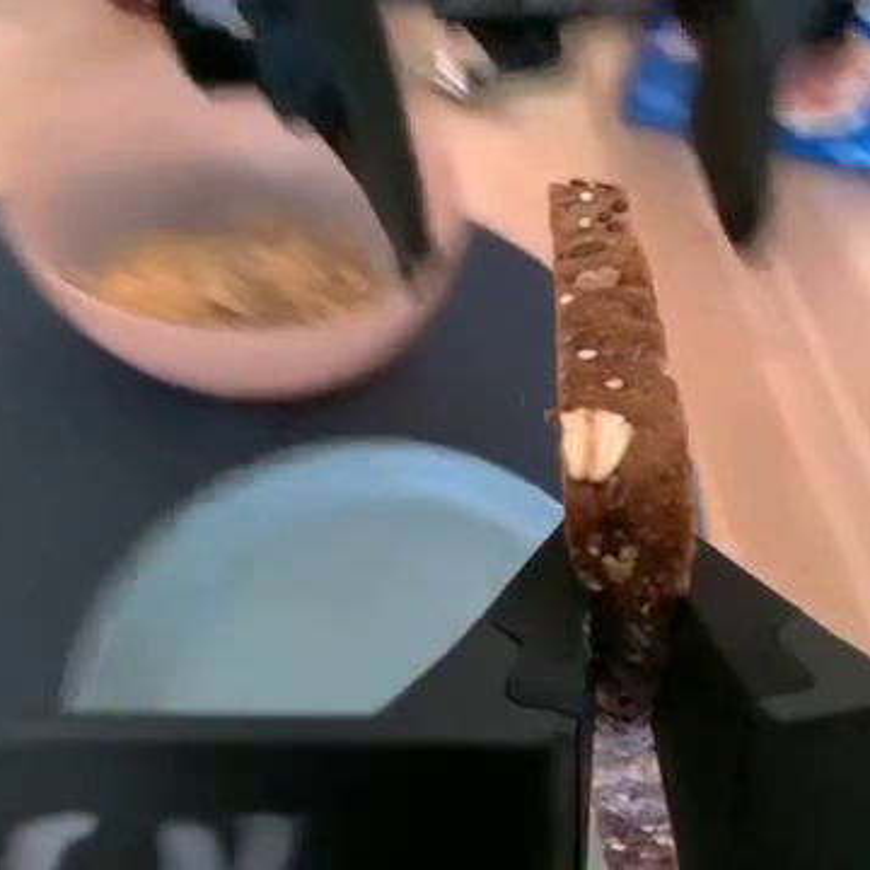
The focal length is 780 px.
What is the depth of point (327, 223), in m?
0.377
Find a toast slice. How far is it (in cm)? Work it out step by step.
Location: (615, 460)
Endpoints: (565, 528), (695, 520)
Apparent size = √((695 − 565)² + (528 − 520)²) = 130 px
Actual size ≈ 1.4 cm
Depth = focal length × actual size / apparent size = 780 × 1.4 / 130 = 8.4 cm
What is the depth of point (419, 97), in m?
0.475
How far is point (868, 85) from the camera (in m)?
0.480
